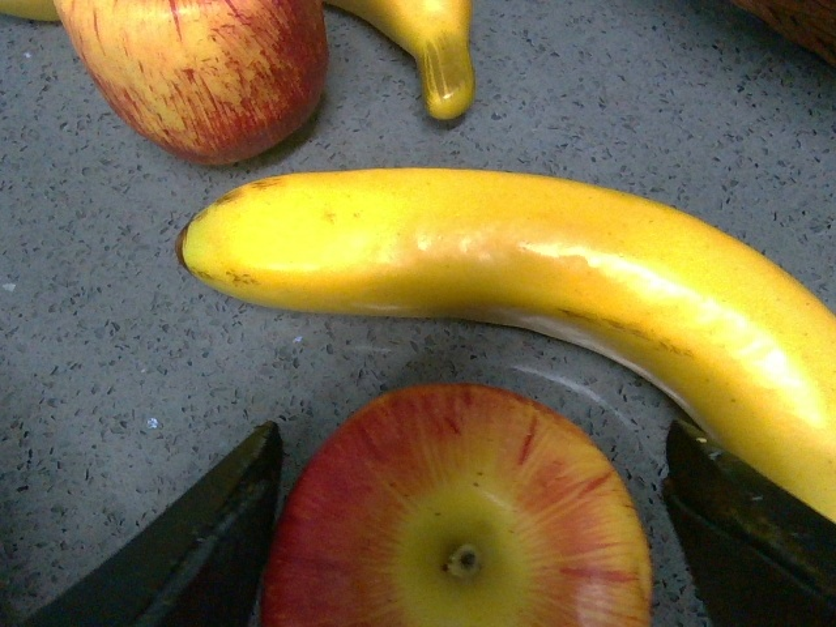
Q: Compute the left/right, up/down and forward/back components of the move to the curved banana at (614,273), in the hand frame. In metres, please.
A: right by 0.036; up by 0.020; forward by 0.030
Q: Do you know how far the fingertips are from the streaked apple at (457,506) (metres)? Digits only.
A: 0.023
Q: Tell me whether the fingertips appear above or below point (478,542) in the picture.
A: above
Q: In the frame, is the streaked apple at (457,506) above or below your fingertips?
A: below
